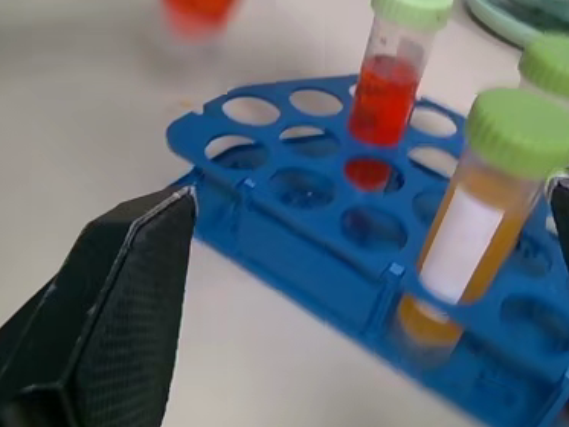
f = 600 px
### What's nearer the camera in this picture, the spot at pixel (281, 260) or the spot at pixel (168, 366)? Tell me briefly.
Pretty sure it's the spot at pixel (168, 366).

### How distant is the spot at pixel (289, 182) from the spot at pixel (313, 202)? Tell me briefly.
Best guess: 1.4 centimetres.

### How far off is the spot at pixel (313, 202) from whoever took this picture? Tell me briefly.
26.1 centimetres, roughly.

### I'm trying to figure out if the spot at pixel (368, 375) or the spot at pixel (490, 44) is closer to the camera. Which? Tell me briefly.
The spot at pixel (368, 375) is the nearer one.

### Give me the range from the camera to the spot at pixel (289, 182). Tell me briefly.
Estimated at 26.2 centimetres.

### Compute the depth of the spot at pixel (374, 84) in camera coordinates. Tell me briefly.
Looks like 26.5 centimetres.

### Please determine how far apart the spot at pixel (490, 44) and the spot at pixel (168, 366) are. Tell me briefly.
roughly 51.5 centimetres

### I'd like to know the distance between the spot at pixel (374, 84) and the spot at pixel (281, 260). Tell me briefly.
My estimate is 8.8 centimetres.

